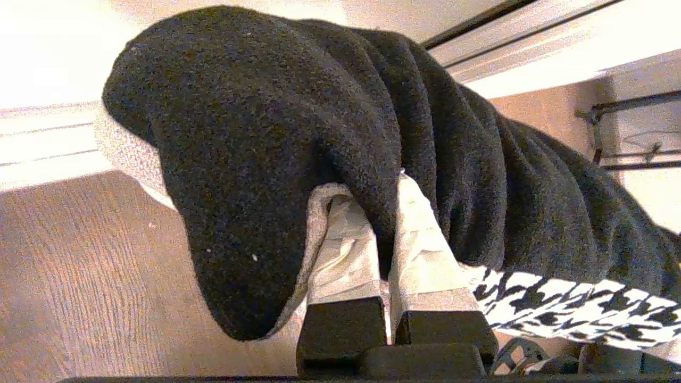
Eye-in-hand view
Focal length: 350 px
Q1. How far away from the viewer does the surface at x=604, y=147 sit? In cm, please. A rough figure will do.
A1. 153 cm

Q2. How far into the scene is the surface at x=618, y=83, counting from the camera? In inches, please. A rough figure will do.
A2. 59 in

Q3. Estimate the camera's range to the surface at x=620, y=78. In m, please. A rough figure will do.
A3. 1.50 m

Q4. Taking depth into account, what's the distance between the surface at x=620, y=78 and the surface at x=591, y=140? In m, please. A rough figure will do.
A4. 0.29 m

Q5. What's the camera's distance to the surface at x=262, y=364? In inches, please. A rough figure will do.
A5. 30 in

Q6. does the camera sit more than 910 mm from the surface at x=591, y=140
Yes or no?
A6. Yes

